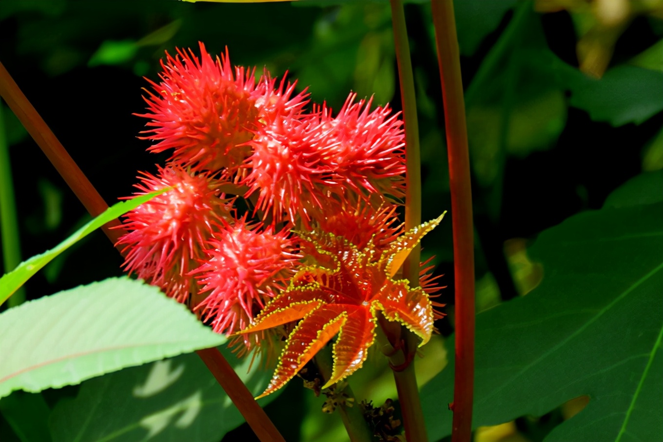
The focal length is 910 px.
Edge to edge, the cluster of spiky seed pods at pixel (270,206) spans 69 mm.
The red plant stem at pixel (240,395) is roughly 5 mm across.
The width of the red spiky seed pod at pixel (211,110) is 33 mm.
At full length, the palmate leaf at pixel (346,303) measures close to 61 mm.
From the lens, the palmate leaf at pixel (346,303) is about 223 mm away.
